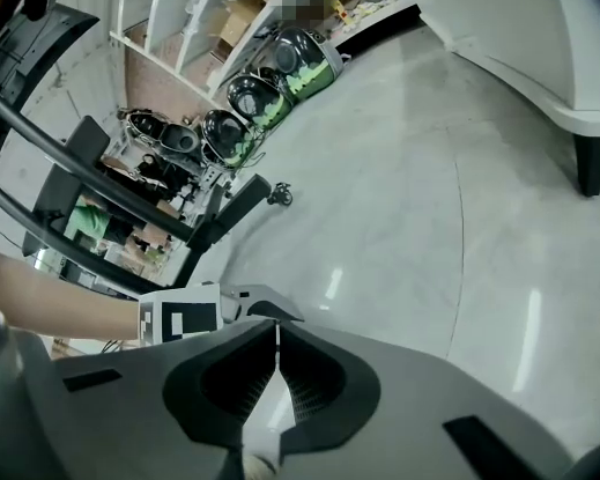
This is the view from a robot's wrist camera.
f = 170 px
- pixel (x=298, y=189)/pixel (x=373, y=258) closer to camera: pixel (x=373, y=258)
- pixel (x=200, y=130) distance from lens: 235 cm
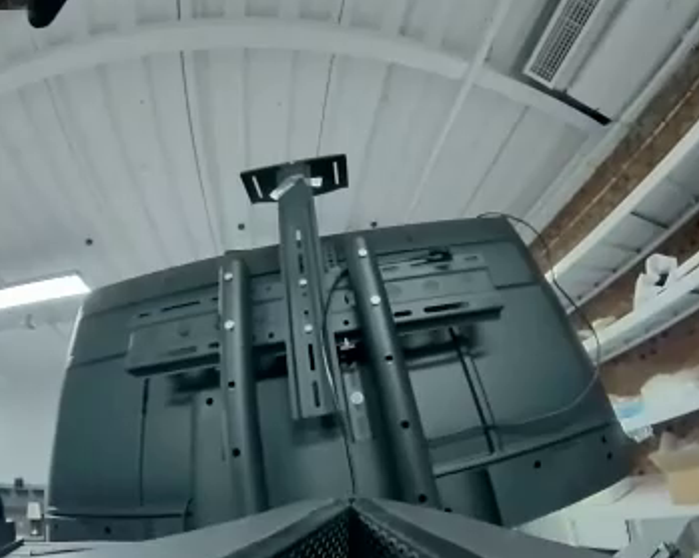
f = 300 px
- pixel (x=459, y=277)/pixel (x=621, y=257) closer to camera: pixel (x=459, y=277)
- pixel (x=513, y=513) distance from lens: 32 cm
